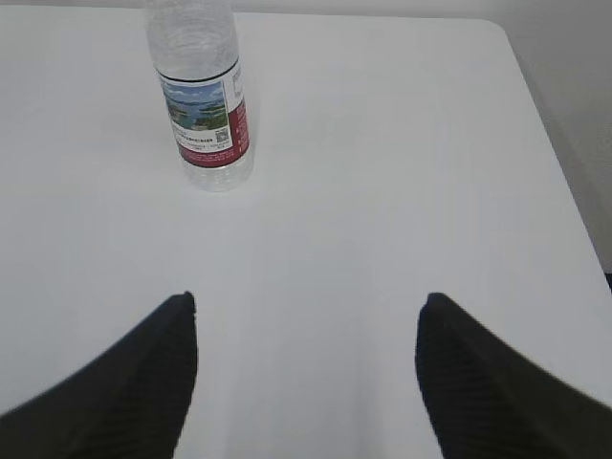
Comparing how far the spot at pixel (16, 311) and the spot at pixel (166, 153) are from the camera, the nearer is the spot at pixel (16, 311).
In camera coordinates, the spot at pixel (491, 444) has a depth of 8 cm.
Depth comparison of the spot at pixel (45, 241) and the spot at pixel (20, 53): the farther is the spot at pixel (20, 53).
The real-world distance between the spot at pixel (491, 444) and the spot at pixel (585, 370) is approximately 31 cm.
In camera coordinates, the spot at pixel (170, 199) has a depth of 42 cm.
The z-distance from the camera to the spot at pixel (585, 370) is 33 cm.
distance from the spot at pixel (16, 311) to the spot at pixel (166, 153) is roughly 19 cm
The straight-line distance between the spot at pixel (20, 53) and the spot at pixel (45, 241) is 28 cm.
